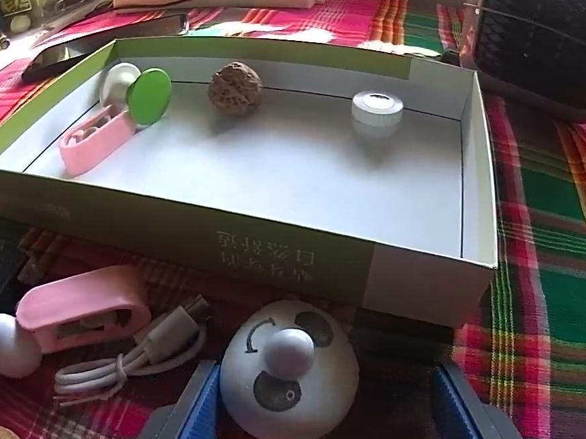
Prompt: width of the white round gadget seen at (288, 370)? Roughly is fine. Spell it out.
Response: four centimetres

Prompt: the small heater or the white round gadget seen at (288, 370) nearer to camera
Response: the white round gadget

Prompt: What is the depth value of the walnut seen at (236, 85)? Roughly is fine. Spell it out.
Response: twenty centimetres

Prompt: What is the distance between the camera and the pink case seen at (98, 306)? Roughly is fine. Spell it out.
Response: twelve centimetres

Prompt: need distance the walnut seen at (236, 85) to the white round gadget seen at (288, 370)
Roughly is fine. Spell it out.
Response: sixteen centimetres

